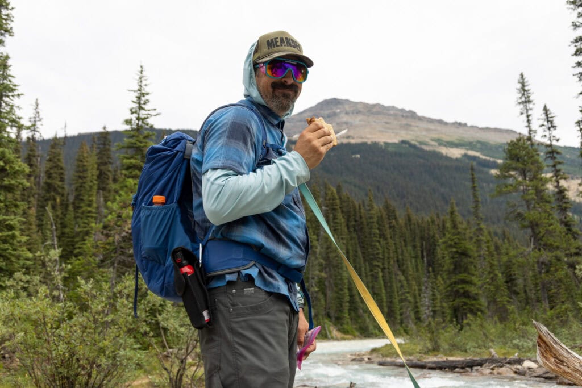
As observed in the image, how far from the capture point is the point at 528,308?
27906 millimetres

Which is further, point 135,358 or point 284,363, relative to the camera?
point 135,358

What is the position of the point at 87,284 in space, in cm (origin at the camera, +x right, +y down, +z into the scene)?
(-283, 126, 659)

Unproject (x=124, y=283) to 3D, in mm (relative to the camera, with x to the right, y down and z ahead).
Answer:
(-2409, 1302, 6855)

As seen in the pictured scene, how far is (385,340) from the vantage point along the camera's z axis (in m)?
54.7

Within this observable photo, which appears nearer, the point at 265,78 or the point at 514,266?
the point at 265,78

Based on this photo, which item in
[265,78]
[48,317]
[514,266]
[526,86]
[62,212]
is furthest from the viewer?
[62,212]

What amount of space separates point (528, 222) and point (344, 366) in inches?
754

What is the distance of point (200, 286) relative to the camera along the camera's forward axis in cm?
189

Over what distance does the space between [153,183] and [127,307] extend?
5.08m

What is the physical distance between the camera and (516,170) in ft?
113

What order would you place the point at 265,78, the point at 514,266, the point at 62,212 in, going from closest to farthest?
the point at 265,78 < the point at 514,266 < the point at 62,212

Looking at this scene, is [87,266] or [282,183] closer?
[282,183]

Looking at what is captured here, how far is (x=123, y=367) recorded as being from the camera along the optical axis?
21.4 feet

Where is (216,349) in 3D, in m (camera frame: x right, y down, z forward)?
(-0.30, 0.62, 1.89)

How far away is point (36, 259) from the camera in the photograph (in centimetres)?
3212

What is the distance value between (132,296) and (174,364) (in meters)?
2.10

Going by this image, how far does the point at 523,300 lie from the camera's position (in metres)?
61.4

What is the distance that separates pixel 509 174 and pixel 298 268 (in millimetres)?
36468

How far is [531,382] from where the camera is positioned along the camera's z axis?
9867 mm

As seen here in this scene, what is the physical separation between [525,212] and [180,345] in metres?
30.1

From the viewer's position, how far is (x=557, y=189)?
1305 inches

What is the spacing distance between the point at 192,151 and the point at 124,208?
59.0 ft
